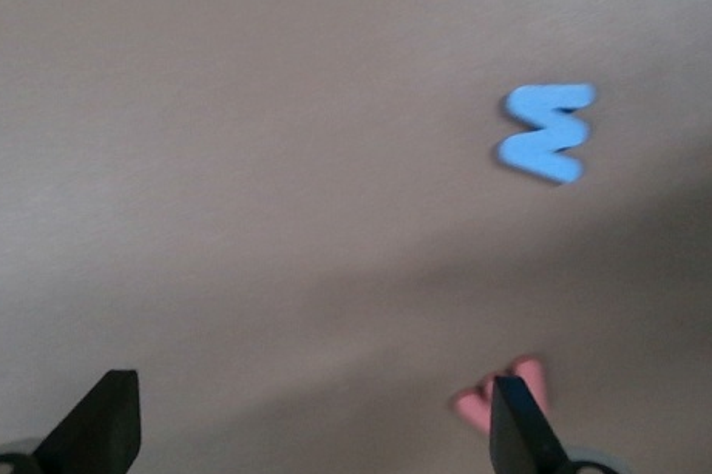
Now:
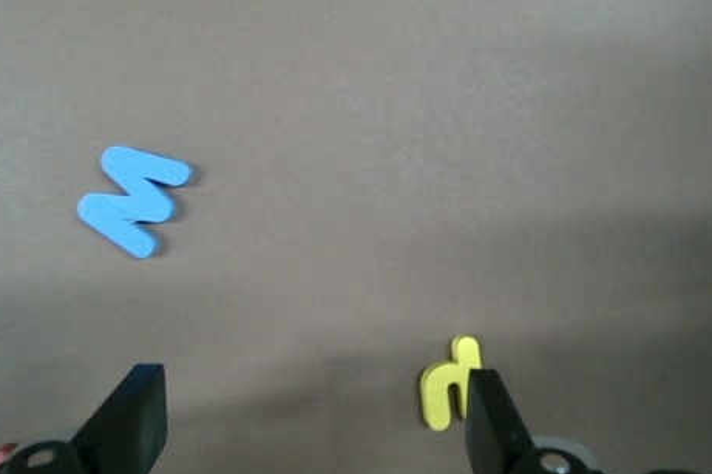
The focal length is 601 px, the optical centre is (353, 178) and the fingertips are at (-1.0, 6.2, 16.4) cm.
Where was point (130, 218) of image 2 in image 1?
[551, 149]
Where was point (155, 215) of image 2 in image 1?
[571, 140]
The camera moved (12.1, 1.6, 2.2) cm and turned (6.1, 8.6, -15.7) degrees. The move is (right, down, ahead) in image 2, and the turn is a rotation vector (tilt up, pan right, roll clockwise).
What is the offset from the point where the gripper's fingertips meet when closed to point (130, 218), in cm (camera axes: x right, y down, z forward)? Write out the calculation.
Match in image 1: (551, 149)
Lens distortion: small
With the camera's turn undone = (551, 149) rotated by (-6.1, -8.6, 15.7) degrees = (449, 253)
Shift in x = 449 − 130 = 319 px
Pixels from centre = 449 − 353 = 96 px
Depth = (focal length × move right − pixels from centre × move ahead) / shift = (601 × 12.1 − 96 × 2.2) / 319 = (7272.1 − 211.2) / 319 = 7060.9 / 319 = 22.1 cm
Right of the camera = (x − centre x) × depth / focal length = (130 − 353) × 22.1 / 601 = -8.2 cm
Down from the camera = (y − centre y) × depth / focal length = (218 − 178) × 22.1 / 601 = 1.5 cm
From the fingertips = (right, down, depth) − fingertips = (-8.2, 1.5, 22.1) − (-1.0, 6.2, 16.4) = (-7.2, -4.7, 5.7) cm
Between the fingers? no
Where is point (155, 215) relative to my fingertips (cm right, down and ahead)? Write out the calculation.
Match in image 1: (571, 140)
Lens distortion: small
With the camera's turn undone = (571, 140) rotated by (-6.1, -8.6, 15.7) degrees = (469, 250)
Shift in x = 469 − 155 = 314 px
Pixels from centre = 469 − 353 = 116 px
Depth = (focal length × move right − pixels from centre × move ahead) / shift = (601 × 12.1 − 116 × 2.2) / 314 = (7272.1 − 255.2) / 314 = 7016.9 / 314 = 22.3 cm
Right of the camera = (x − centre x) × depth / focal length = (155 − 353) × 22.3 / 601 = -7.3 cm
Down from the camera = (y − centre y) × depth / focal length = (215 − 178) × 22.3 / 601 = 1.4 cm
From the fingertips = (right, down, depth) − fingertips = (-7.3, 1.4, 22.3) − (-1.0, 6.2, 16.4) = (-6.3, -4.8, 5.9) cm
Between the fingers? no
